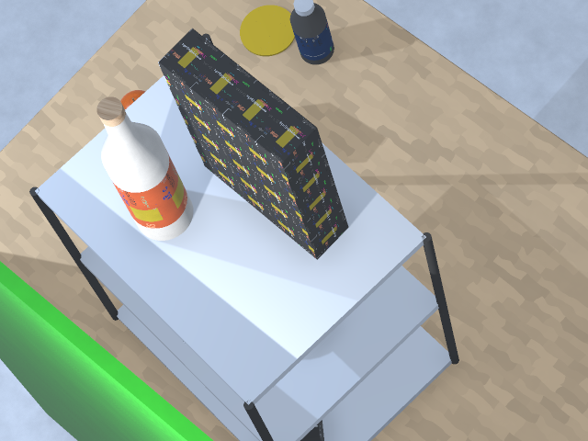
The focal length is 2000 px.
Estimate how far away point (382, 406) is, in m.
2.891
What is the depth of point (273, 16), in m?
3.187
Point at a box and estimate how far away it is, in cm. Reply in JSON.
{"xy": [255, 142], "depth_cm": 226.4}
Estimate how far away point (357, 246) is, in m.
2.506
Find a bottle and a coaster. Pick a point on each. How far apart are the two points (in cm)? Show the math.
Bottle: pixel (311, 32), depth ≈ 305.1 cm
Coaster: pixel (266, 30), depth ≈ 317.8 cm
Offset across the image ≈ 7.2 cm
Depth offset = 317.8 - 305.1 = 12.7 cm
Distance = √(offset across the image² + depth offset²) = √(7.2² + 12.7²) = 14.6 cm
